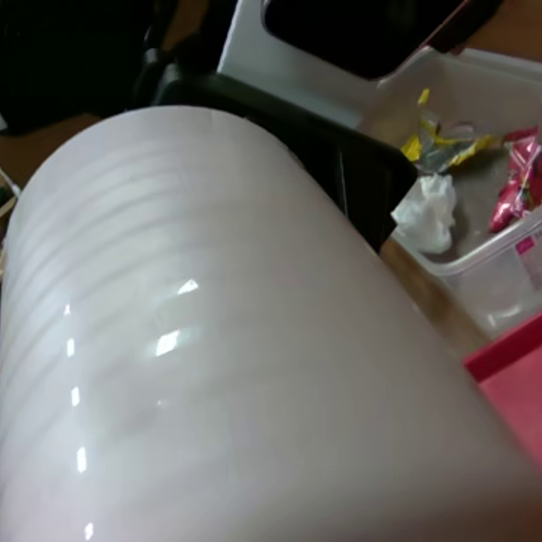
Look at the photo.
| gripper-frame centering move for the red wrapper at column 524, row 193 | right: 256 mm and down: 41 mm |
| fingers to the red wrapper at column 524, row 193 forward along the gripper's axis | 332 mm |
